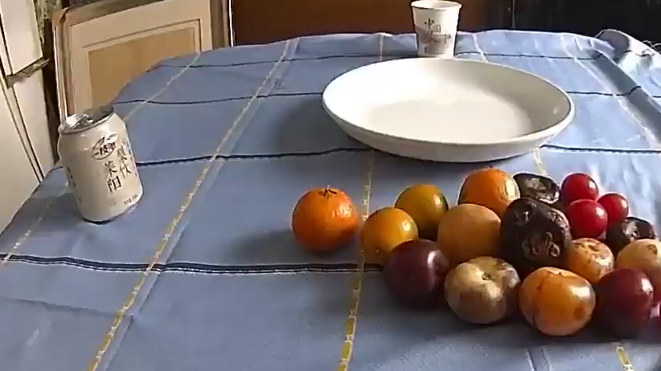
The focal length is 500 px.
Input: To nest the white drink can @ column 96, row 154 onto the orange fruit @ column 323, row 223, which horizontal direction must the white drink can @ column 96, row 154 move as the camera sees it: right or left?
Output: Right
Input: Is a left pan the correct fix for the white oval dish @ column 453, row 111 being off-centre?
Output: No
Input: Exchanging the white drink can @ column 96, row 154 with the orange fruit @ column 323, row 223, does the orange fruit @ column 323, row 223 travel toward the image's left or right side?
Output: Left
Input: If the arm drove the camera straight at either of the paper cup @ column 435, row 16 or the orange fruit @ column 323, row 223 at the same speed, which would leave more time to stop before impact?
Output: The paper cup
Input: Could the gripper sweep through the whole right half of the photo and hit the part of the white oval dish @ column 453, row 111?
Output: Yes
